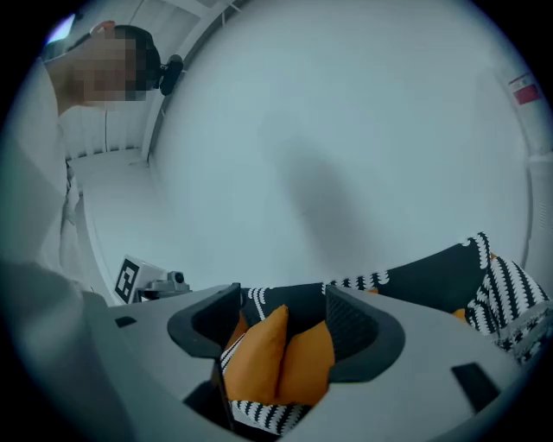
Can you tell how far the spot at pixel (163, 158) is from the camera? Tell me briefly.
Looking through the camera, the spot at pixel (163, 158) is about 1240 mm away.

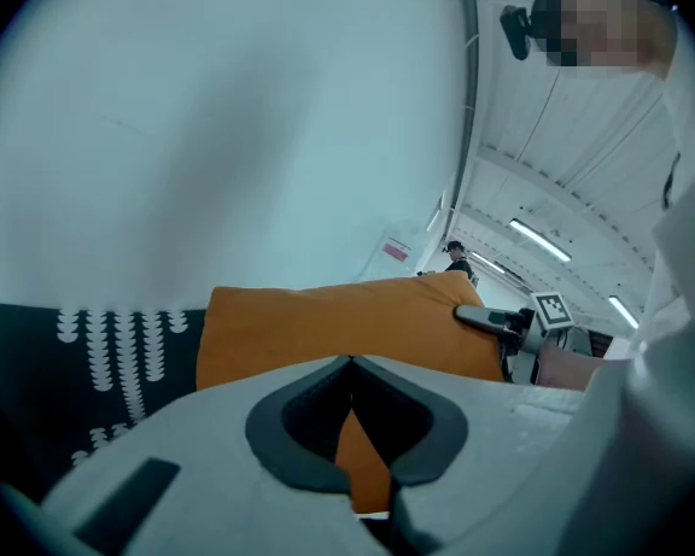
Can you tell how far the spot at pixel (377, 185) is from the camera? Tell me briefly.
Looking through the camera, the spot at pixel (377, 185) is about 834 mm away.

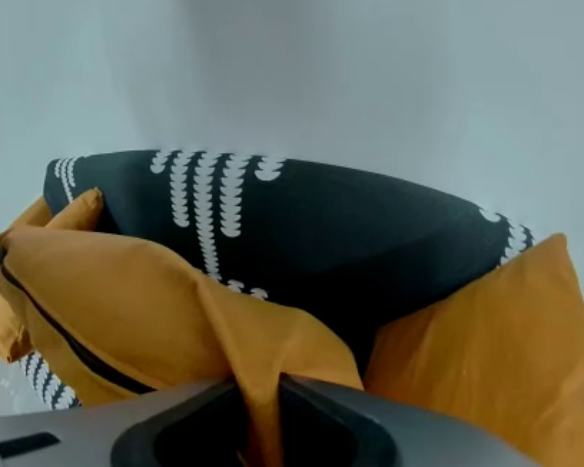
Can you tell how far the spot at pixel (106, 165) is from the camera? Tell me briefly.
Looking through the camera, the spot at pixel (106, 165) is about 498 mm away.

